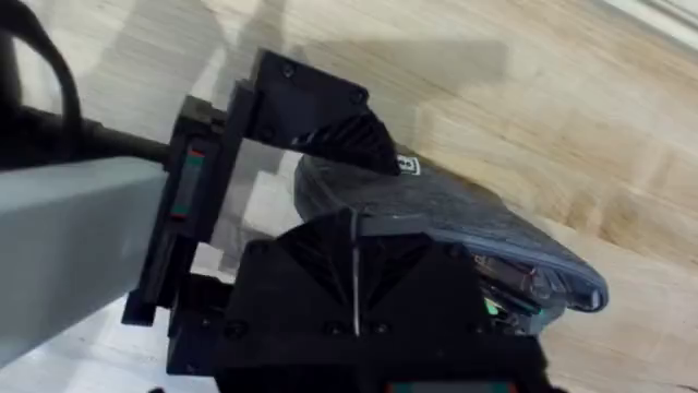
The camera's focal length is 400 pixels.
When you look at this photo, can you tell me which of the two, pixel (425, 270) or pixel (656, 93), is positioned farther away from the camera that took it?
pixel (656, 93)
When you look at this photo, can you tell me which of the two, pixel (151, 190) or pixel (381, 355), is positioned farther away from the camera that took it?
pixel (151, 190)
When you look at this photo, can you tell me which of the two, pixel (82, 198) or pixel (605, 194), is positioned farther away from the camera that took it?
pixel (605, 194)
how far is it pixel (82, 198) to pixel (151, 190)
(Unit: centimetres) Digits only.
4
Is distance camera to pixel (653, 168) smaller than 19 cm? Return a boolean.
false
